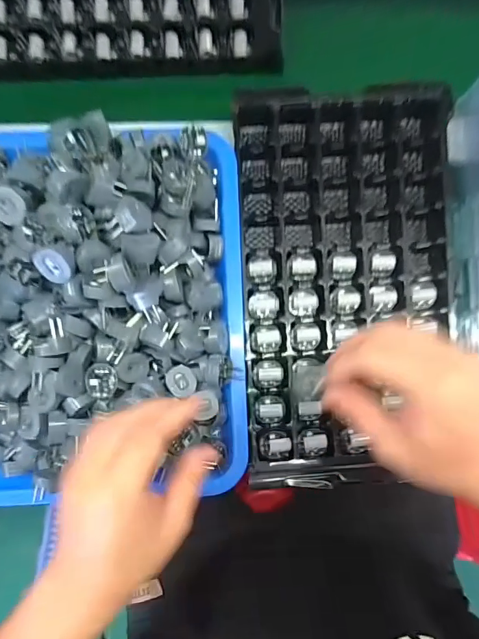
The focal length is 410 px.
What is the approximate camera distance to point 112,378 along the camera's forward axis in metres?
0.34

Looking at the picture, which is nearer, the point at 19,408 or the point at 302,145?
the point at 19,408

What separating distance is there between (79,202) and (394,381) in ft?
0.86

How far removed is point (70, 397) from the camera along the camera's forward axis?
0.34m

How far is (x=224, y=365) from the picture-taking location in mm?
365

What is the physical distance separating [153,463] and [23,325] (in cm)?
19.1

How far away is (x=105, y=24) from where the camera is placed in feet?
1.44

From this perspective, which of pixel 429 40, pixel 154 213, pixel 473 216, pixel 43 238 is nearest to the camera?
pixel 43 238

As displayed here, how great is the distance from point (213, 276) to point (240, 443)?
15.7cm

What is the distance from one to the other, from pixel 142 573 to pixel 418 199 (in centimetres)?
41.2

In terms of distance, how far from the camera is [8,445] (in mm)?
348

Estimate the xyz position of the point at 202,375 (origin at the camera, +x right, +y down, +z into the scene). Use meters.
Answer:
(-0.033, 0.054, 0.360)

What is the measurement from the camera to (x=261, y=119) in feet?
1.34

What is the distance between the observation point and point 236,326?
14.70 inches

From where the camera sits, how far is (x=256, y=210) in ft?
1.39

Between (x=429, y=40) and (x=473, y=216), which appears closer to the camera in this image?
(x=473, y=216)

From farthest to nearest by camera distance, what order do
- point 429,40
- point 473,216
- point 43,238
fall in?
point 429,40 > point 473,216 > point 43,238

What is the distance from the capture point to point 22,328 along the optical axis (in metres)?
0.35

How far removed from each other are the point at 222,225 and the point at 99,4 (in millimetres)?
250

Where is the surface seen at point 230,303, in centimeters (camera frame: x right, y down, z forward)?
(-0.9, -1.0, 37.6)

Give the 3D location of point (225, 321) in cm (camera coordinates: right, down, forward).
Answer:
(-1.3, 0.6, 37.2)

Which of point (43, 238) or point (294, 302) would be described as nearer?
point (43, 238)

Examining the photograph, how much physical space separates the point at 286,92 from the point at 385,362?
11.21 inches
